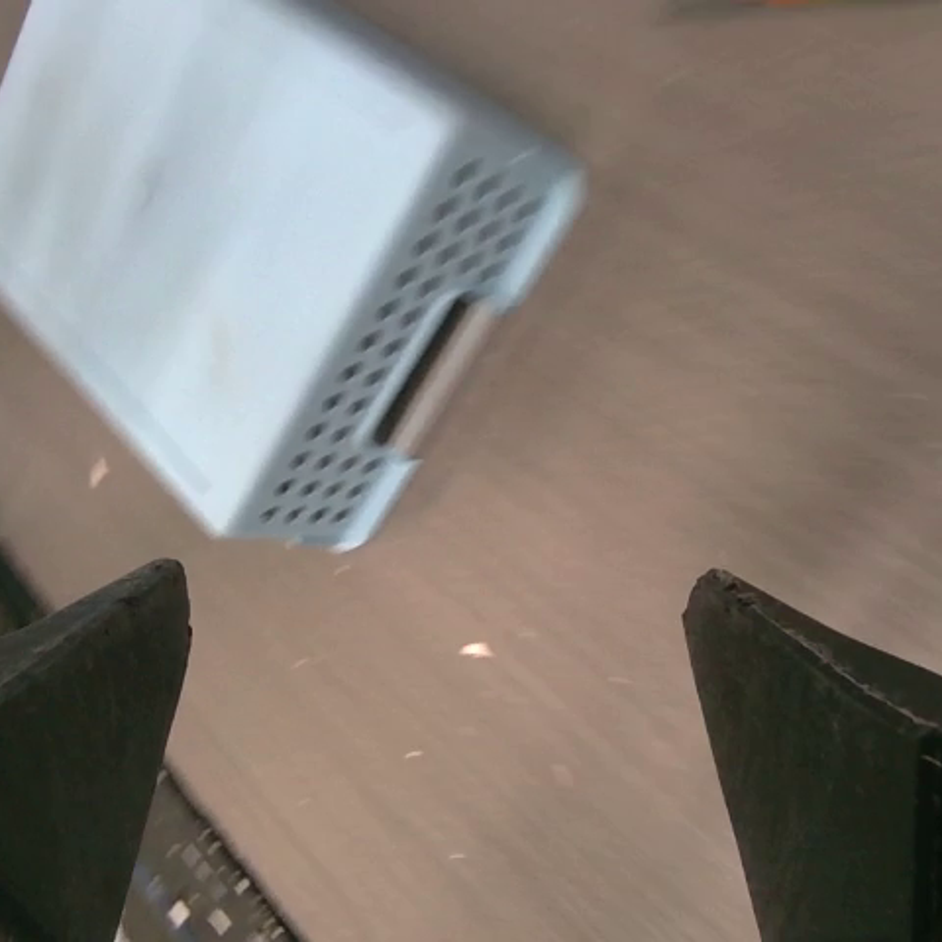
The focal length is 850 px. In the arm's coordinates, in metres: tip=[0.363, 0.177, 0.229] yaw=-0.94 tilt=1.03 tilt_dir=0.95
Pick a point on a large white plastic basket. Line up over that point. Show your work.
Large white plastic basket: at (252, 195)
Going straight down, the gripper lands at: (694, 563)
Error right in the picture ~ -0.153 m
Error up in the picture ~ 0.149 m
Picture right, in the arm's axes = (cos(yaw), sin(yaw)) = (cos(-0.94), sin(-0.94)) = (0.590, -0.808)
Picture up, in the arm's axes = (-sin(yaw), cos(yaw)) = (0.808, 0.590)
Move = error right * picture right + error up * picture up = -0.153 * (0.590, -0.808) + 0.149 * (0.808, 0.590) = (0.030, 0.212) m
Target = tip + move = (0.363, 0.177) + (0.030, 0.212) = (0.393, 0.389) m
Length of the move = sqrt(0.030**2 + 0.212**2) = 0.214 m
Already lined up (within 0.02 m)? 0.214 >= 0.02, so no
